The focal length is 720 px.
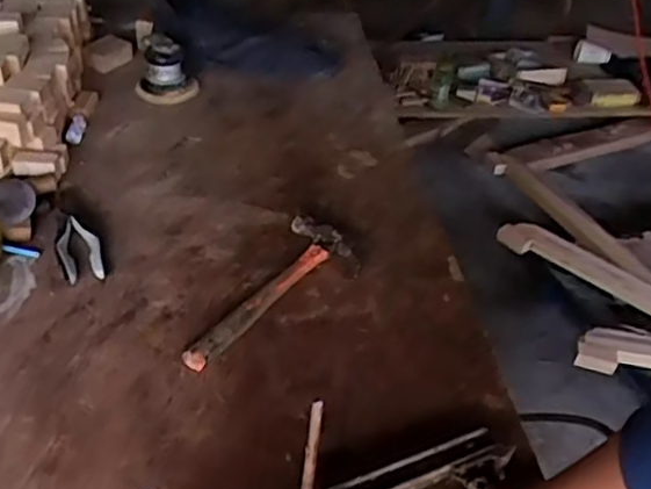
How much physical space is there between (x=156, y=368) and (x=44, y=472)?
16.2 centimetres

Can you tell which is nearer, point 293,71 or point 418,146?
point 293,71

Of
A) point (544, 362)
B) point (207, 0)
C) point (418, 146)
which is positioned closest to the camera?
point (207, 0)

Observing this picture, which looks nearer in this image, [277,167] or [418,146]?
[277,167]

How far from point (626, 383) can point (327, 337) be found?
110.5cm

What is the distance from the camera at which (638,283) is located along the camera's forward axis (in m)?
1.838

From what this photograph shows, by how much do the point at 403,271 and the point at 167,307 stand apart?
31.0 cm

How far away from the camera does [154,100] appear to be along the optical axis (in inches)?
49.13

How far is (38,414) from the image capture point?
75.7cm

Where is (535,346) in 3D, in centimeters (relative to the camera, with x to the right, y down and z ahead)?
(52.2, 25.4, 184.2)

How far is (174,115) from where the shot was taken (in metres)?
1.208

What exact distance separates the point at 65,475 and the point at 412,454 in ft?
1.134

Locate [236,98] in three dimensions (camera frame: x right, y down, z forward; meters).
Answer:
(-0.155, -0.254, 1.243)

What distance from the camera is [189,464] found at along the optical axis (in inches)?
27.68

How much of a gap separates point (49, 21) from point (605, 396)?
4.633 ft

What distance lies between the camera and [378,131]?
47.77 inches

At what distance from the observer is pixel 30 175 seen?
1038mm

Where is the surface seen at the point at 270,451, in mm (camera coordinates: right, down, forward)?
(-56, 210, 735)

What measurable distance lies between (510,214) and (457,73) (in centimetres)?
58.7

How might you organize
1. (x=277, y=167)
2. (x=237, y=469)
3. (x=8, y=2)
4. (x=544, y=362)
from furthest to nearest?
1. (x=544, y=362)
2. (x=8, y=2)
3. (x=277, y=167)
4. (x=237, y=469)

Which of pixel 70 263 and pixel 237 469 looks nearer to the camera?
pixel 237 469

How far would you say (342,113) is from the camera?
1281mm

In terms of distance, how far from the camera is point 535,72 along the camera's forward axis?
8.366ft
